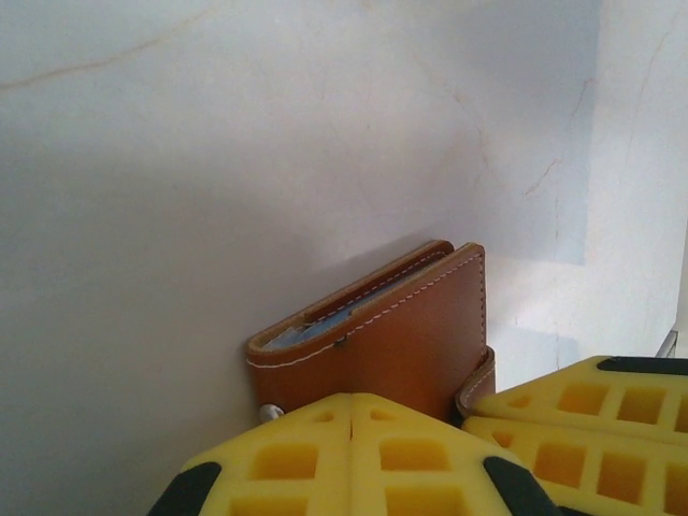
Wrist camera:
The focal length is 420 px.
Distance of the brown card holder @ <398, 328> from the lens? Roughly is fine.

roughly 101 mm

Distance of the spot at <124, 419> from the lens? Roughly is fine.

roughly 71 mm

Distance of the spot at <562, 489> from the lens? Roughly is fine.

roughly 86 mm

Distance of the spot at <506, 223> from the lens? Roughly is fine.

roughly 164 mm

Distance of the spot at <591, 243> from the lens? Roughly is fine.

roughly 247 mm

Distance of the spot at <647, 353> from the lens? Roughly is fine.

roughly 429 mm

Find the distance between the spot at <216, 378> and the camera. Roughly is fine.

roughly 83 mm

